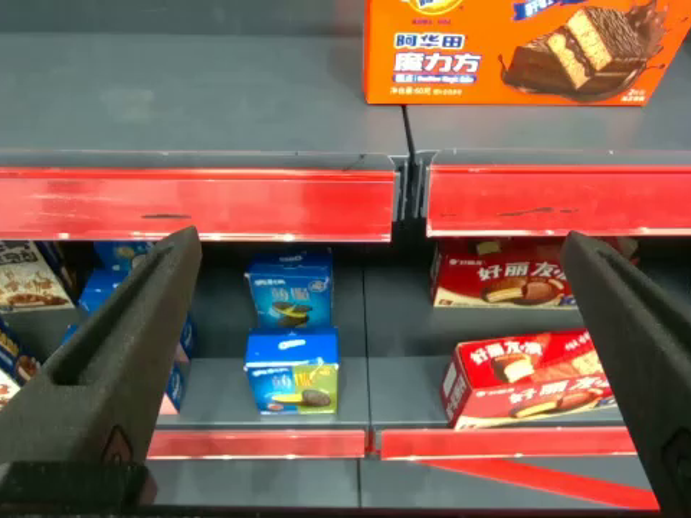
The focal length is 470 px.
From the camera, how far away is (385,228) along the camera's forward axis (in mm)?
253

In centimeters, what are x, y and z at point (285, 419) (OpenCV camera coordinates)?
(-6.9, 18.5, 54.5)

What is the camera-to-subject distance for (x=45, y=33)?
12.92 inches

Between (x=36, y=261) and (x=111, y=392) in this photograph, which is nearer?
(x=111, y=392)

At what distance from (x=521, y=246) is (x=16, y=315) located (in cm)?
66.6

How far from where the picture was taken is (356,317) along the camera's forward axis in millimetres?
636

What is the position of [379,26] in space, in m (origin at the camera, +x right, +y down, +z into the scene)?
(0.017, -0.116, 0.235)

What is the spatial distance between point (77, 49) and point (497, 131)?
275 millimetres

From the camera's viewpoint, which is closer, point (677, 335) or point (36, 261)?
point (677, 335)

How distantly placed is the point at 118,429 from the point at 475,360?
1.475 ft

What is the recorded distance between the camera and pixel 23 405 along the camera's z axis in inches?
2.78

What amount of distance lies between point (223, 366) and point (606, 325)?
0.541m

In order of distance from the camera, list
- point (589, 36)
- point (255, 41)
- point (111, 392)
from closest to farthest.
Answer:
point (111, 392) → point (589, 36) → point (255, 41)

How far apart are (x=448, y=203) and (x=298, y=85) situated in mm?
117

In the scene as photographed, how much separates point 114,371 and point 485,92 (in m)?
0.246

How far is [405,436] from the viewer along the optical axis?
21.67 inches

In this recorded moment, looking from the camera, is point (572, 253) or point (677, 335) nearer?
point (677, 335)

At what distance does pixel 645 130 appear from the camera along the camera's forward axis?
25.3 centimetres

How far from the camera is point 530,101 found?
0.875 feet

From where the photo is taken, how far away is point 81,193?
244 mm

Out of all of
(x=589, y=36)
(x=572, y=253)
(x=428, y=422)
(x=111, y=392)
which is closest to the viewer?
(x=111, y=392)

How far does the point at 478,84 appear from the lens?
0.259m

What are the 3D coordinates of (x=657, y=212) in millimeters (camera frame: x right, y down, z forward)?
(166, -25, 249)
